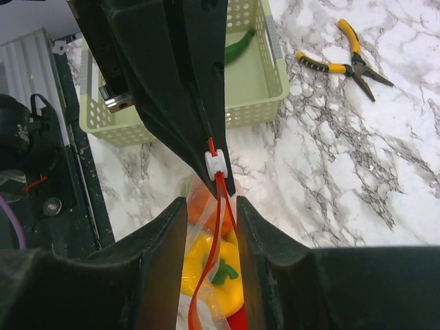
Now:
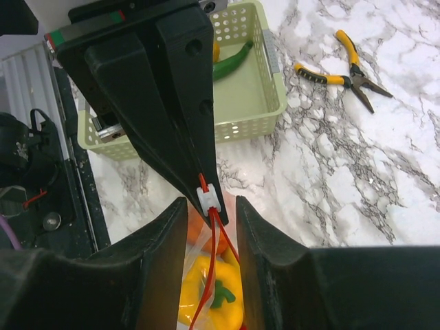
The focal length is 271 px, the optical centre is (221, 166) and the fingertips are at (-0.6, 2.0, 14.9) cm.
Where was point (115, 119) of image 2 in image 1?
[124, 85]
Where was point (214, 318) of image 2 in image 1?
[217, 293]
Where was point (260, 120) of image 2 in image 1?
[263, 106]
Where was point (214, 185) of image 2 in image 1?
[223, 151]
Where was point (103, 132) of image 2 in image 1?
[110, 101]
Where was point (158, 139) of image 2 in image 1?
[169, 101]
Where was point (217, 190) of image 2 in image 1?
[225, 156]
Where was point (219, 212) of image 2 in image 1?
[226, 178]
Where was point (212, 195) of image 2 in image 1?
[220, 159]
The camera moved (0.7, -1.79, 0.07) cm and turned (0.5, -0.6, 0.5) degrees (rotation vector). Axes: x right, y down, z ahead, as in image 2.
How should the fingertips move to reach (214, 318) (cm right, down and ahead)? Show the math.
Same point in image 1: (217, 293)
Lens distortion: small
Without the rotation = (217, 293) rotated by (-0.5, 0.6, -0.5) degrees = (221, 296)
Disparity in y = 296 - 318 = -22 px
Pixels from centre = 296 - 166 = 130 px
Depth = (focal length × move down - pixels from centre × move ahead) / disparity = (271 × (-1.79) - 130 × 0.07) / (-22) = (-485.09 - 9.1) / (-22) = -494.19 / (-22) = 22.5 cm
Right of the camera ≈ -0.6 cm
Down from the camera ≈ 12.8 cm
Offset = (right, down, depth) - fingertips = (-0.6, 12.8, 22.5) - (-0.6, 2.0, 14.9) = (0.0, 10.8, 7.6) cm
Between the fingers? no
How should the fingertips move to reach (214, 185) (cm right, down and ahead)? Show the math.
Same point in image 1: (223, 151)
Lens distortion: small
Without the rotation = (223, 151) rotated by (-0.5, 0.6, -0.5) degrees = (226, 153)
Disparity in y = 153 - 185 = -32 px
Pixels from centre = 153 - 166 = -13 px
Depth = (focal length × move down - pixels from centre × move ahead) / disparity = (271 × (-1.79) - (-13) × 0.07) / (-32) = (-485.09 - (-0.91)) / (-32) = -484.18 / (-32) = 15.1 cm
Right of the camera = (x - centre x) × depth / focal length = (214 - 221) × 15.1 / 271 = -0.4 cm
Down from the camera = (y - centre y) × depth / focal length = (185 - 166) × 15.1 / 271 = 1.1 cm
Offset = (right, down, depth) - fingertips = (-0.4, 1.1, 15.1) - (-0.6, 2.0, 14.9) = (0.2, -0.9, 0.2) cm
Between the fingers? maybe
